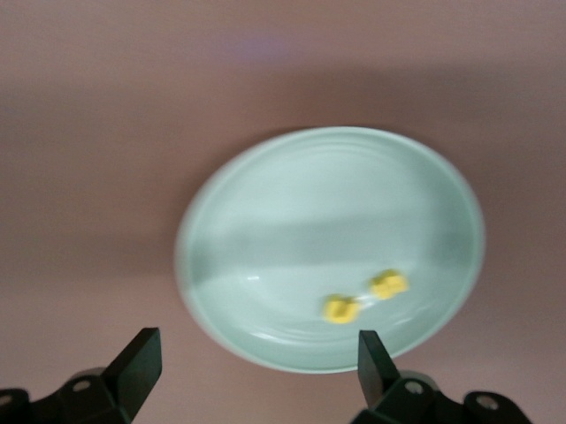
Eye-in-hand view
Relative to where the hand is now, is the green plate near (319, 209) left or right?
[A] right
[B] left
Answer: A
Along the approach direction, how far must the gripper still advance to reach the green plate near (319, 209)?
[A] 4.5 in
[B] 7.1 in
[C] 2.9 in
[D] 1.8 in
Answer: C
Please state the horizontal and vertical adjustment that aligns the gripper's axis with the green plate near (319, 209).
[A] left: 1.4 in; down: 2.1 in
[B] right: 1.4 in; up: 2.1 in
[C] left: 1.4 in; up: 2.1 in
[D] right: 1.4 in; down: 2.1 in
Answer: B
